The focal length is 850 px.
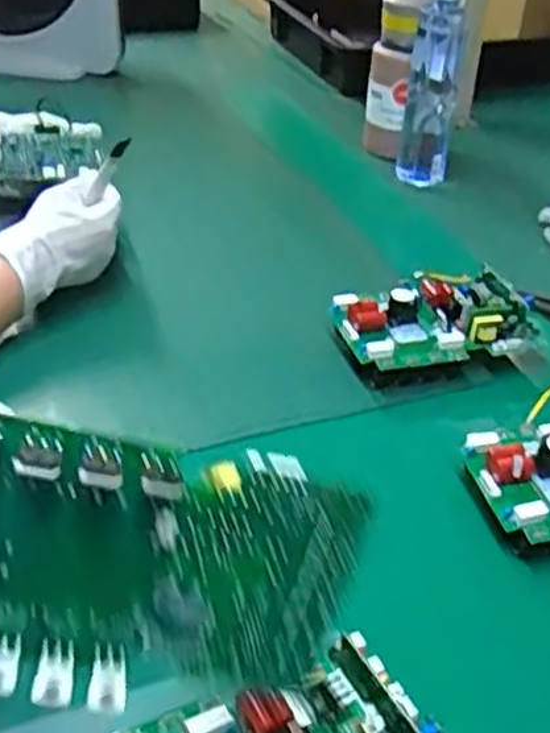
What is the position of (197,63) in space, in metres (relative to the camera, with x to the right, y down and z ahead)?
(-0.125, -0.492, 1.435)

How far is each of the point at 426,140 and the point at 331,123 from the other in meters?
0.235

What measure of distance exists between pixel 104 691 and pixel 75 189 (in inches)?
20.50

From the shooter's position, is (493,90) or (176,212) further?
(493,90)

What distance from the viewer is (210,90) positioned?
4.452 ft

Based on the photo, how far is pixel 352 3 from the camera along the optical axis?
172.2 cm

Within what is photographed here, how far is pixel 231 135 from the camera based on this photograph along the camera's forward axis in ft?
4.399

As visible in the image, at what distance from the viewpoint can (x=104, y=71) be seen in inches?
54.89

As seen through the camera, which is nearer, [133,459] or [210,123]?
[133,459]

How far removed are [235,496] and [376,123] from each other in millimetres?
938

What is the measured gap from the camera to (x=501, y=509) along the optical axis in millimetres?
567

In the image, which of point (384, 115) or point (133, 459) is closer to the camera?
point (133, 459)

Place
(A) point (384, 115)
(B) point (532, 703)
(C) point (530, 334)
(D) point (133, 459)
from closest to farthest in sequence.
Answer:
(D) point (133, 459)
(B) point (532, 703)
(C) point (530, 334)
(A) point (384, 115)

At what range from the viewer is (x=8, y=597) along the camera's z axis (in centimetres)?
35.9

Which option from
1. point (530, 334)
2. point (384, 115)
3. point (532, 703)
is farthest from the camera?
point (384, 115)

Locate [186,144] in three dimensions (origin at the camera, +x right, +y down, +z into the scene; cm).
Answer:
(-13.5, -34.2, 135.0)

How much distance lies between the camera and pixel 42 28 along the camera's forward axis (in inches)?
53.42

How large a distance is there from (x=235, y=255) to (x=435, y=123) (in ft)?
1.235

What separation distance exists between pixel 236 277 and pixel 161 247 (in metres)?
0.137

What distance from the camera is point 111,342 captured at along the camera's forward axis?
2.693 ft

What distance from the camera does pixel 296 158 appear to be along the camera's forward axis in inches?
51.27

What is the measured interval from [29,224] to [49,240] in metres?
0.025

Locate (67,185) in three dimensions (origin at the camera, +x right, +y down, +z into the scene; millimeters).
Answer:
(-182, -159, 773)
